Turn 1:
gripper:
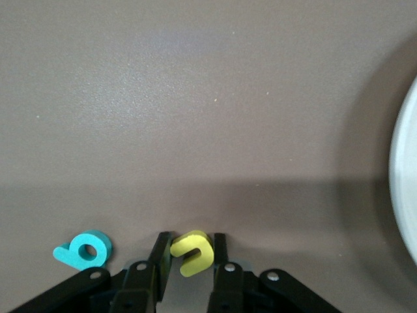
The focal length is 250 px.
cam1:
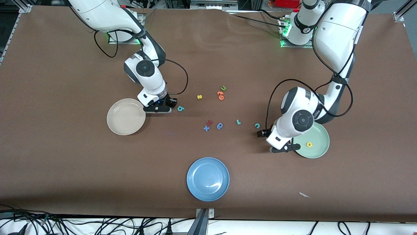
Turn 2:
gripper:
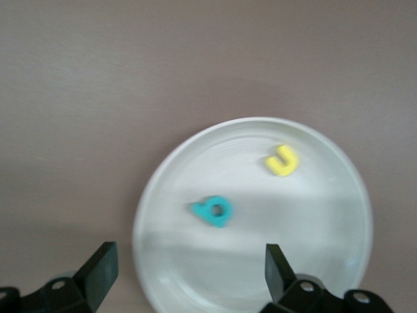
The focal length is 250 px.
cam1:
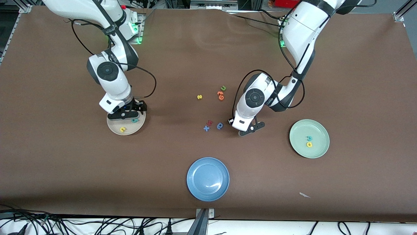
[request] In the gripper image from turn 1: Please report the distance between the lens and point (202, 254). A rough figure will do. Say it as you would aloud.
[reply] fifteen centimetres
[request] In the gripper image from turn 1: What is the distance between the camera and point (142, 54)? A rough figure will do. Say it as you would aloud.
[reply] sixteen centimetres
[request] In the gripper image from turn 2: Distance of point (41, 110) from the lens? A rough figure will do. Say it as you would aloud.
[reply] twenty-one centimetres
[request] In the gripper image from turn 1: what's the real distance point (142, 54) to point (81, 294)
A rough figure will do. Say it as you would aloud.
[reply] thirteen centimetres
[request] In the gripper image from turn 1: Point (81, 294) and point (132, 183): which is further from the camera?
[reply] point (132, 183)
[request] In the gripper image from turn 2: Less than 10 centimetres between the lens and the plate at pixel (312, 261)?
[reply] no
